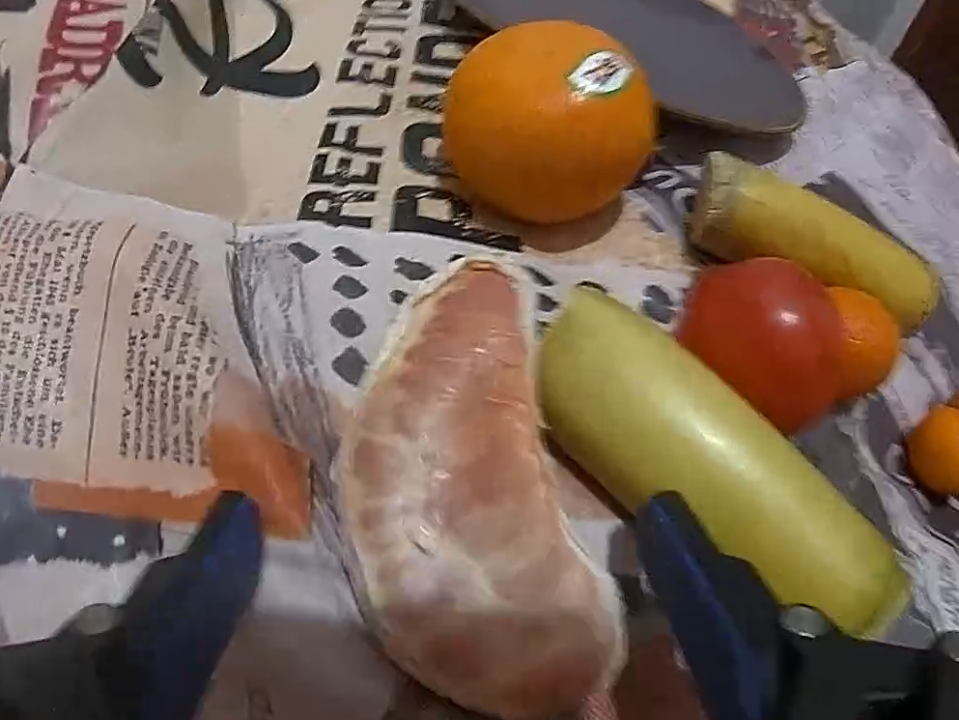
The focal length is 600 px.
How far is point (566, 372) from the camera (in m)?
0.13
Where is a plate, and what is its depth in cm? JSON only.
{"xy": [705, 72], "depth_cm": 26.5}
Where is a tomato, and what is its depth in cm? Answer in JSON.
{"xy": [759, 320], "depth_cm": 12.7}
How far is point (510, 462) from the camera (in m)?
0.11
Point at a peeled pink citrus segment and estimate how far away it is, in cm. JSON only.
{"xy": [480, 595], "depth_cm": 10.0}
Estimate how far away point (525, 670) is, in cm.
9.6
